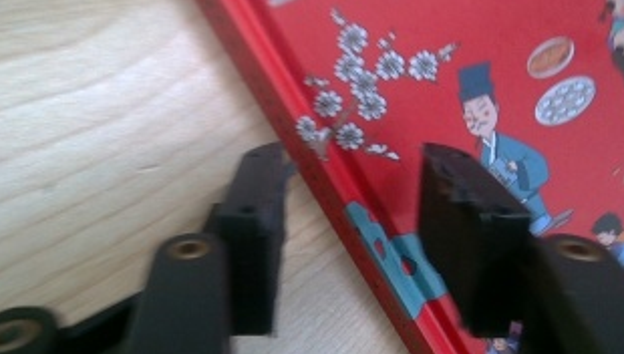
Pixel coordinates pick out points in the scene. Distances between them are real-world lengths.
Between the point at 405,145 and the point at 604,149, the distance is 3 inches.
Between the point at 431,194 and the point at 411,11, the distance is 2 inches.
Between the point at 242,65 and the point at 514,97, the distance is 3 inches.
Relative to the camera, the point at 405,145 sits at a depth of 4 inches.
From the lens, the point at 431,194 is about 4 inches away.
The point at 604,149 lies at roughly 5 inches from the camera.
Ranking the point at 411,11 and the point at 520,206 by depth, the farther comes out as the point at 411,11.
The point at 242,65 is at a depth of 4 inches.
